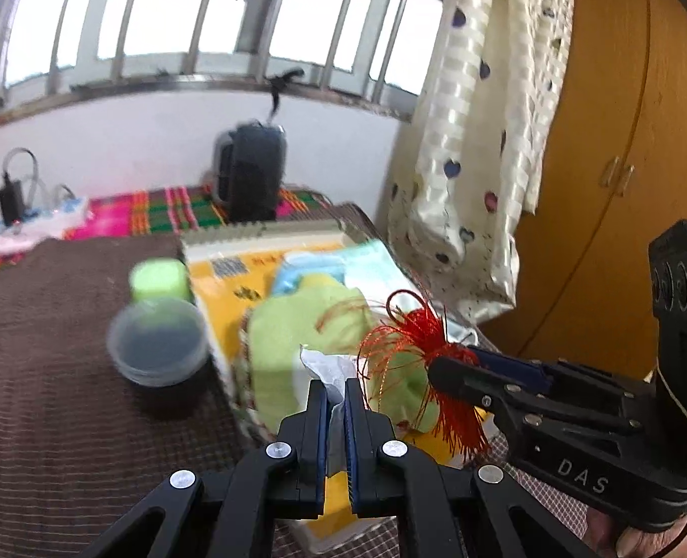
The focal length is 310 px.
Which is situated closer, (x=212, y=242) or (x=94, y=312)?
(x=94, y=312)

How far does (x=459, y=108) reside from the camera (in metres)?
0.57

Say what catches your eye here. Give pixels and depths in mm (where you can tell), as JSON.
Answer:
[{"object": "small green cup", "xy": [159, 277], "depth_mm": 214}, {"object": "worktop", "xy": [31, 418]}, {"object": "round translucent plastic tub", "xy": [159, 340], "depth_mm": 166}, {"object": "crumpled white tissue", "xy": [325, 364]}]

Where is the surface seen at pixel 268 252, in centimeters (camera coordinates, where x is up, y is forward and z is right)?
(3.3, 37.3, -9.1)

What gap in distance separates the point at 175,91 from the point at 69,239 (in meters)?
0.32

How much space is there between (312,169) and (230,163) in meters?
0.27

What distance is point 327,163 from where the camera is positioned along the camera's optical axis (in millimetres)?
680

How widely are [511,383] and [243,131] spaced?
1.489 feet

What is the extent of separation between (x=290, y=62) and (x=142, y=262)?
1.767ft

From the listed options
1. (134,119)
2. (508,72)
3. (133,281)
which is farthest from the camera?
(508,72)

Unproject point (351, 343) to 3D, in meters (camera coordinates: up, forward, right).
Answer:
(-0.041, 0.194, 0.005)

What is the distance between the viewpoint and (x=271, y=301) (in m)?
0.20

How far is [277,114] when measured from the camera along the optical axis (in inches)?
21.91

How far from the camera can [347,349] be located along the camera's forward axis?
0.19m

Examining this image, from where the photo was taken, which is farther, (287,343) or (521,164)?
(521,164)

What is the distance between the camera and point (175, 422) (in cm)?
17.7

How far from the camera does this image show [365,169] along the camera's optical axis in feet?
2.43

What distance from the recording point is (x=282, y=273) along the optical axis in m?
0.28
